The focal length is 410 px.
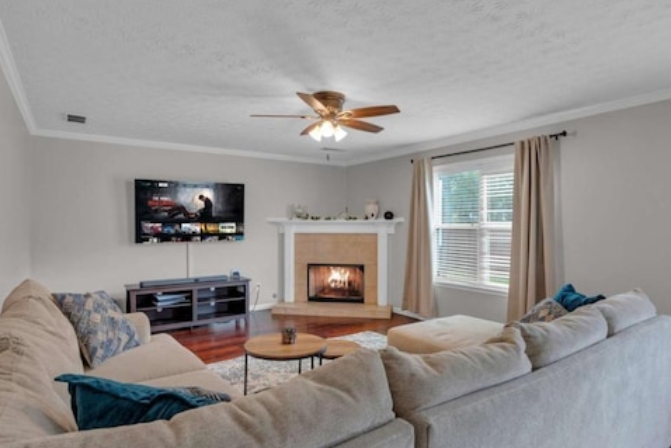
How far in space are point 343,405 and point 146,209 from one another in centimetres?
471

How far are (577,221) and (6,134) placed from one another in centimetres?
469

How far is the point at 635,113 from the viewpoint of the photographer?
3477 mm

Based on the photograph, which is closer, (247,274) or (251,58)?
(251,58)

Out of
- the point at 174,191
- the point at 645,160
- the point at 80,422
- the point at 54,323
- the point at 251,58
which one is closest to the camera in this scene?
the point at 80,422

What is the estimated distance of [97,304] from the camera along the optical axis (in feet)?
8.82

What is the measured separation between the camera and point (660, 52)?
2.57 meters

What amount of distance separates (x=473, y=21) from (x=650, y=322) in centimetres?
187

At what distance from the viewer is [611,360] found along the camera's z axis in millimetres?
1750

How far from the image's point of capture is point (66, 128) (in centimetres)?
452

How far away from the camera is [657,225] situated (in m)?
3.35

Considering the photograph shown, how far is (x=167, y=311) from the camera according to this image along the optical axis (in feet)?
17.2

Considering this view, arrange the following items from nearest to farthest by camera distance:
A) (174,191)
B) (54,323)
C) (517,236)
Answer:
(54,323)
(517,236)
(174,191)

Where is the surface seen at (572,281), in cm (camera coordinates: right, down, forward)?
(230, 56, 393)

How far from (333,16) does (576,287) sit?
3.36m

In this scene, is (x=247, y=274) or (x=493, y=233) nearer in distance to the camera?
(x=493, y=233)

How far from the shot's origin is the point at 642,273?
3442 mm

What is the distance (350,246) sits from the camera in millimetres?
6012

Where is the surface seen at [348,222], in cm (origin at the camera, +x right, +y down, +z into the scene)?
(20, -2, 597)

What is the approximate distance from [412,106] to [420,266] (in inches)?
93.1

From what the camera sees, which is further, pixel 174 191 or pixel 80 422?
pixel 174 191

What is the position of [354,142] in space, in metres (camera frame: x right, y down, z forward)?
(0.25, -1.05, 5.29)

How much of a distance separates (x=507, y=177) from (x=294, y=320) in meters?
3.19
